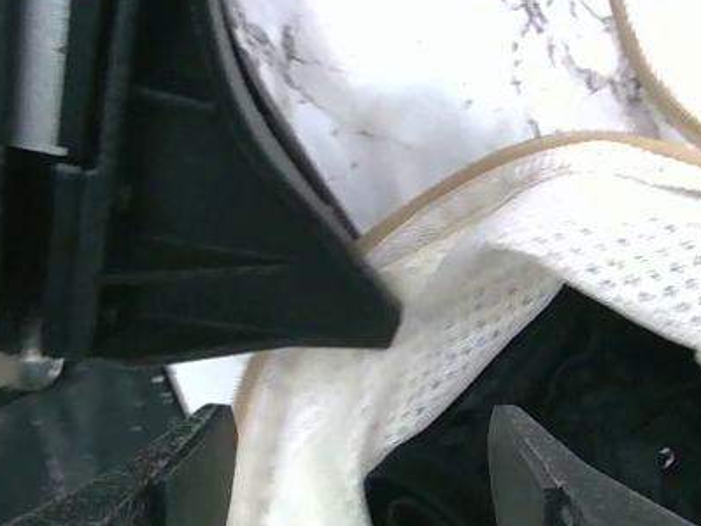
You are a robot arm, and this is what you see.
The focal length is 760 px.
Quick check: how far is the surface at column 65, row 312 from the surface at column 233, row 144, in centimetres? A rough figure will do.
5 centimetres
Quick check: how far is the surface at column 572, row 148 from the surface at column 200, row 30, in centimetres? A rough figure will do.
9 centimetres
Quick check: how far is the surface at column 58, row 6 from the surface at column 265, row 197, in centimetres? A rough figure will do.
6 centimetres
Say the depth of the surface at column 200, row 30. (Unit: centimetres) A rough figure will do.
13 centimetres
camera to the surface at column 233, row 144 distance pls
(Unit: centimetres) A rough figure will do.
15 centimetres
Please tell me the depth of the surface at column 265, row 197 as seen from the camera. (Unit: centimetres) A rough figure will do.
16 centimetres
